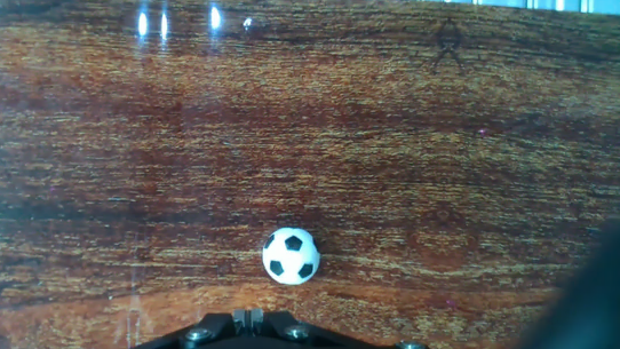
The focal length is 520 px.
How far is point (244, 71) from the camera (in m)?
0.34
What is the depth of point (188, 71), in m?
0.34
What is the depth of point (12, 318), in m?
0.33
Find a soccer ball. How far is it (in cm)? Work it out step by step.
Location: (291, 255)
Opposite edges: (262, 256), (319, 256)
Size in the image = 319 - 262 = 57 px
Real size ≈ 3.5 cm
Depth = focal length × real size / size in the image = 520 × 3.5 / 57 = 31.9 cm
